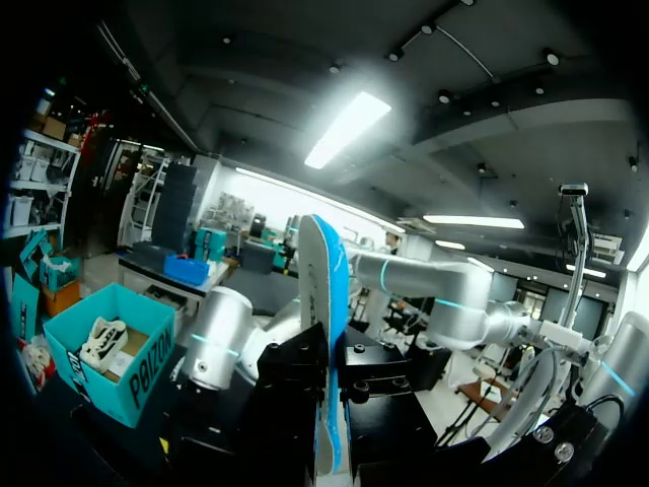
Input: the depth at point (417, 184)? Answer in feet. Roughly is fine. Leave out the unit.
Output: 15
Input: Not the pixel distance, the real one: how far is point (378, 324) from point (417, 184)? Answer in feet. Roughly is fine. Leave out the unit.
Output: 12
Input: Can you tell how far point (389, 167) is from the camera? Answer in feet. Roughly is fine. Leave out the unit.
Output: 14
Input: closer to camera: point (491, 334) or point (378, 324)?
Output: point (491, 334)
